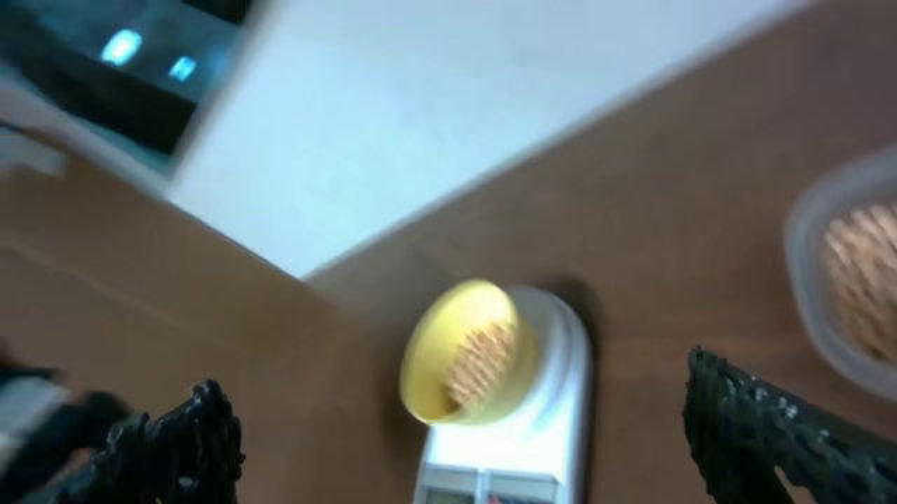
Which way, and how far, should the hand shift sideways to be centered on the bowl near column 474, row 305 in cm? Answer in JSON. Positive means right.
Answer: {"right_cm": 2.4}
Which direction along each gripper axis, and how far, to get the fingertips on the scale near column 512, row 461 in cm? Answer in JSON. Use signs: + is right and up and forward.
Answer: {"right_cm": 4.9, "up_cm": -21.1, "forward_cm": 16.9}
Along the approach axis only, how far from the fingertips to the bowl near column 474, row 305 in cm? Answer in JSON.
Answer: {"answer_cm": 26.8}
